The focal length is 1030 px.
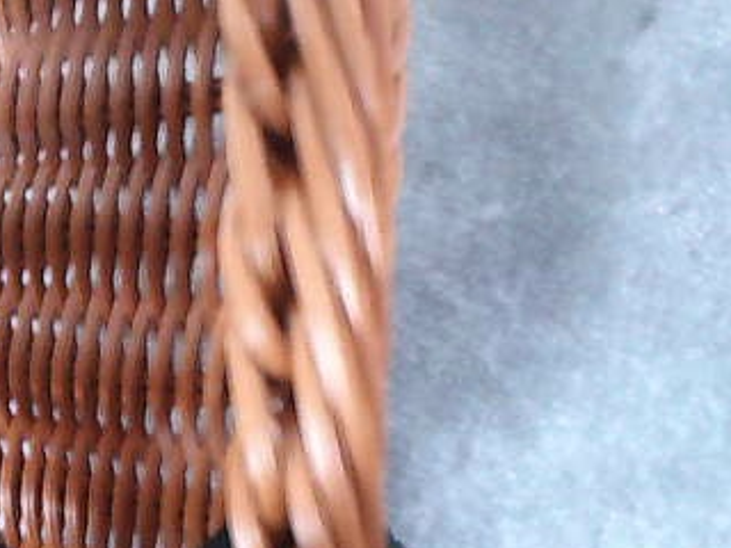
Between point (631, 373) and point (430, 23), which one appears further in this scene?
point (430, 23)

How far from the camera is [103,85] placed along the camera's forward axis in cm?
18.6

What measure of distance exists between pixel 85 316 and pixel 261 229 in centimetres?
10.1

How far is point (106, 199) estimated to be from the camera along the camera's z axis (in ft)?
0.597

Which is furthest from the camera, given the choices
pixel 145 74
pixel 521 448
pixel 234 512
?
pixel 521 448

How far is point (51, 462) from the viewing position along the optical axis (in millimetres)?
184

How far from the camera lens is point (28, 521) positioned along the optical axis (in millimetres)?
186

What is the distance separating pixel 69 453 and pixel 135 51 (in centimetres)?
7.3

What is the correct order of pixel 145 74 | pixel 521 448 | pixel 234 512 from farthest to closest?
1. pixel 521 448
2. pixel 145 74
3. pixel 234 512

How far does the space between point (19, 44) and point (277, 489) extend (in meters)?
0.140

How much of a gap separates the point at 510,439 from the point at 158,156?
3.43 inches

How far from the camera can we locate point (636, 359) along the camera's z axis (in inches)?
7.58

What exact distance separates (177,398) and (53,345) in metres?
0.031

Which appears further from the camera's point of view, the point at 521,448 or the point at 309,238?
the point at 521,448

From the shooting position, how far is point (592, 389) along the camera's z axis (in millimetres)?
196

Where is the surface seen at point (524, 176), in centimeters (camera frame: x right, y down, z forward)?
(3.1, -1.9, 20.6)

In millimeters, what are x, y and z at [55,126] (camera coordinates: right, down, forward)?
(-58, -28, 191)

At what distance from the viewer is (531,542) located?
0.199 m

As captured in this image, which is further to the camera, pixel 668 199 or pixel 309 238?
pixel 668 199

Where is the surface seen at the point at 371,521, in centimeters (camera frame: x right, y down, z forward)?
(0.1, 2.2, 9.0)

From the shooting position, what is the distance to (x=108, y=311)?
0.179 metres

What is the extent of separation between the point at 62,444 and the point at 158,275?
0.121ft

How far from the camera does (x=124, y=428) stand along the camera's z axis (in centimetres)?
17.6
